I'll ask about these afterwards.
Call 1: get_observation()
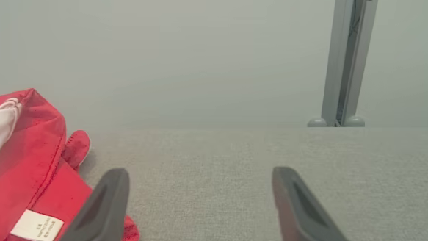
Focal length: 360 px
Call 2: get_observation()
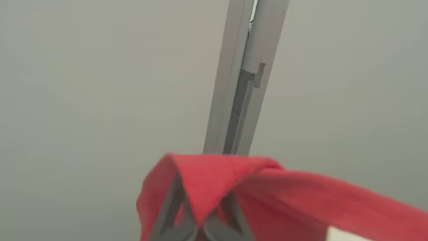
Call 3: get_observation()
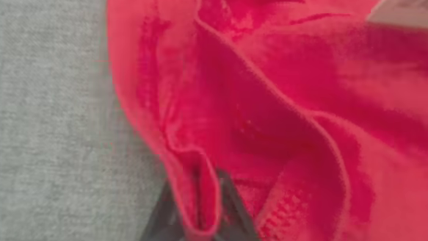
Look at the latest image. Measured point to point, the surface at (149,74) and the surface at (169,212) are five centimetres apart.
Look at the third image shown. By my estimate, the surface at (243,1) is twelve centimetres from the camera.
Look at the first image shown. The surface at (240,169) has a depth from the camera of thirty-nine centimetres.
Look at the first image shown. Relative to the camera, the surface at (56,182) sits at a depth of thirty-two centimetres.
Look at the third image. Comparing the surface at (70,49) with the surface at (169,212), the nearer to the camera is the surface at (169,212).
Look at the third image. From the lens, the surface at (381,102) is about eleven centimetres away.
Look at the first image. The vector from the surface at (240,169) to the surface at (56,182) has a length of eighteen centimetres.
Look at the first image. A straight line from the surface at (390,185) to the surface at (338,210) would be seven centimetres long.
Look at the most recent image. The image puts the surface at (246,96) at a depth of ten centimetres.
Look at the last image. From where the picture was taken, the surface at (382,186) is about ten centimetres away.
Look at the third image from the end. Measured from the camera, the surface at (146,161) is forty-two centimetres away.
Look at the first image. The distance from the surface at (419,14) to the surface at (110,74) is sixty-one centimetres.
